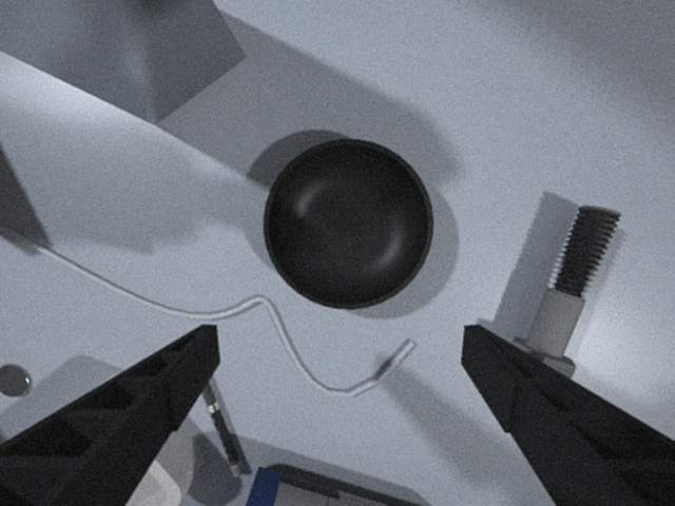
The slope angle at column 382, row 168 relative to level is 51°.
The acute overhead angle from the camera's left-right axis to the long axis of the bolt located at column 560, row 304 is 72°.
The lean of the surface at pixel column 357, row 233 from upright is 90°.
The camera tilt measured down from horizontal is 84°.
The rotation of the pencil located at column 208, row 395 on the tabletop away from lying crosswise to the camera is 72°.
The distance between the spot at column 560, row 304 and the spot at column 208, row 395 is 217 millimeters.
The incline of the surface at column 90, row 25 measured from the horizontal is 90°.
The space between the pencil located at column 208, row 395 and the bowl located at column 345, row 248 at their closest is 84 millimeters.
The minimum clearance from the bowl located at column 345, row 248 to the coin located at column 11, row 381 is 187 millimeters.
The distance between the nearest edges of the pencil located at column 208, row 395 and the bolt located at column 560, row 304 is 179 millimeters.
